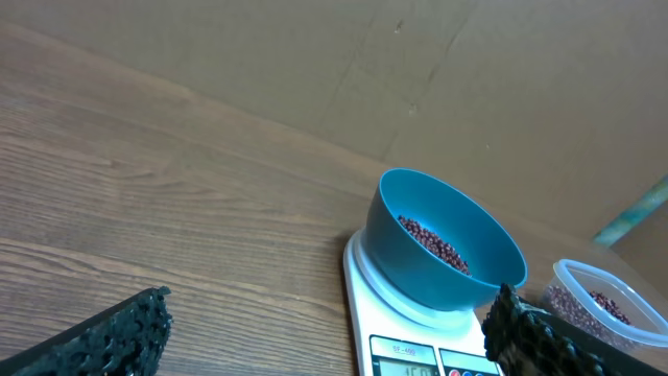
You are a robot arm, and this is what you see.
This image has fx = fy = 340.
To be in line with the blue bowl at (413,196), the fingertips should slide 9.6cm to the right.
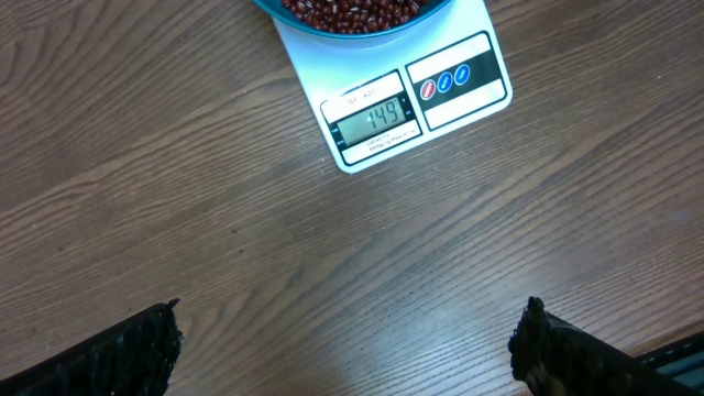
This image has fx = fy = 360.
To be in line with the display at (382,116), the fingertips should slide 2.4cm to the right.
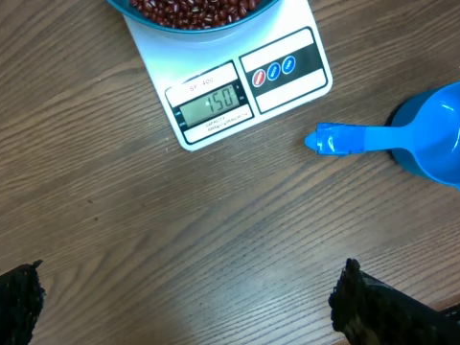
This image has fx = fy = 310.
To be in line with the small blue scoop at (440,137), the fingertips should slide 24.0cm to the right.
